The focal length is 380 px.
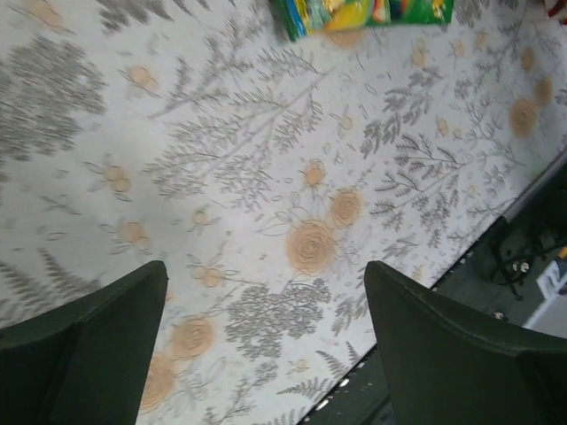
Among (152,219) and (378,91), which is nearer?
(152,219)

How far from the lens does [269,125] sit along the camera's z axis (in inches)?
10.39

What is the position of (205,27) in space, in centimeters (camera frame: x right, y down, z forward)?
(-5.0, -11.7, 23.9)

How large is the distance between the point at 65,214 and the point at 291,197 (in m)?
0.146

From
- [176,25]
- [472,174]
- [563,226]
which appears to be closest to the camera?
[176,25]

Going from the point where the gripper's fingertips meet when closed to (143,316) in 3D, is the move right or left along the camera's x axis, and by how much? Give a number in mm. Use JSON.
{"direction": "left", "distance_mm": 38}

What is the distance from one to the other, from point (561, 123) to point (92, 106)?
445mm

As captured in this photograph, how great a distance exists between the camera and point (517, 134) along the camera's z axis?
377mm

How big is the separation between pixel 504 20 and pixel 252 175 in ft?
0.940

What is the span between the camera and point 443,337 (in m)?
0.084

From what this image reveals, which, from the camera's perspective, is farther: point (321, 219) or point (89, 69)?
point (321, 219)

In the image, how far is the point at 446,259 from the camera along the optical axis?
1.145ft

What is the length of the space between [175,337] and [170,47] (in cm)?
18.5

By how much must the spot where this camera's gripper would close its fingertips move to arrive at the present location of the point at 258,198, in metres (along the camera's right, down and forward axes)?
(-0.011, -0.030, 0.116)

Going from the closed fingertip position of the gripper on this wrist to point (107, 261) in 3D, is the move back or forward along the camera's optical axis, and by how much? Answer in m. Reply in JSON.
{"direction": "forward", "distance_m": 0.078}

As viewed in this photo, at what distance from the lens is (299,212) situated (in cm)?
28.0

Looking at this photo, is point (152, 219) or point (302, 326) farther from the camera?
point (302, 326)

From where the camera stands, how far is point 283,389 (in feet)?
0.944

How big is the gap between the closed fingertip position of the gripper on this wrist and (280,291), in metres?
0.136

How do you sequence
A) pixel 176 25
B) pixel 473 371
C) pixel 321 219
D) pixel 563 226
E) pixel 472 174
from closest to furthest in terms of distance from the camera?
pixel 473 371
pixel 176 25
pixel 321 219
pixel 472 174
pixel 563 226

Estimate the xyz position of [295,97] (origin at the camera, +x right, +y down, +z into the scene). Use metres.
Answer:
(0.008, -0.081, 0.271)

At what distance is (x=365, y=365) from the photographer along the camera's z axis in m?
0.319

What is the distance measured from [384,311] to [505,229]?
309 mm

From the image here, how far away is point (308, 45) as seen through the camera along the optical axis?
0.272 meters

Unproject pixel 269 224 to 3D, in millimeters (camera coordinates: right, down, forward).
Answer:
(-10, 9, 270)

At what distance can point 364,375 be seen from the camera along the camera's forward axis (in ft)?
1.047

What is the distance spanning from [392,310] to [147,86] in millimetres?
191
